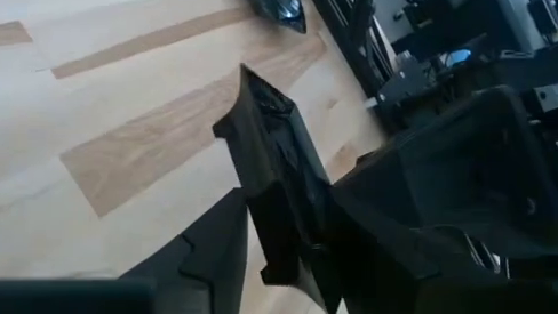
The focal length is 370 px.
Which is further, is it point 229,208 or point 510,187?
point 510,187

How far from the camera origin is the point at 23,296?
0.109ft

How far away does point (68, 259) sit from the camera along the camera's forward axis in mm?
201

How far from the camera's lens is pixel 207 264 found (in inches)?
2.47

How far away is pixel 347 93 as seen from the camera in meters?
0.492

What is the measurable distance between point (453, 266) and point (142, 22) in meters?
0.292

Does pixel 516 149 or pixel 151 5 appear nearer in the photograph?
pixel 516 149

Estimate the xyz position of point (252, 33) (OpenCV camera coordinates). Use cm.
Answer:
(-2.9, -13.2, 38.7)

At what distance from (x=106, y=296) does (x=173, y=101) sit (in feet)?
0.879

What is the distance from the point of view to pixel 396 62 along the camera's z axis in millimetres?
635

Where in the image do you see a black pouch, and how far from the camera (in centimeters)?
[269,150], 9.9 centimeters

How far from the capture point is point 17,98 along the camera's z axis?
0.205m

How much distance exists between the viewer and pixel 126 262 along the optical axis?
224 mm

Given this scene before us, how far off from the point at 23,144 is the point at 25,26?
0.262 feet

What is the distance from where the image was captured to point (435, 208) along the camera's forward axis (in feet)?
0.439

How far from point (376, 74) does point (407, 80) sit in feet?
0.214

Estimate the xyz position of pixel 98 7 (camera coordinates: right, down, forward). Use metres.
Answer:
(-0.136, -0.113, 0.263)

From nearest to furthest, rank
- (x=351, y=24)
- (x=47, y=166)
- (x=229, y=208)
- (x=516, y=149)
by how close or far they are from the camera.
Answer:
1. (x=229, y=208)
2. (x=516, y=149)
3. (x=47, y=166)
4. (x=351, y=24)
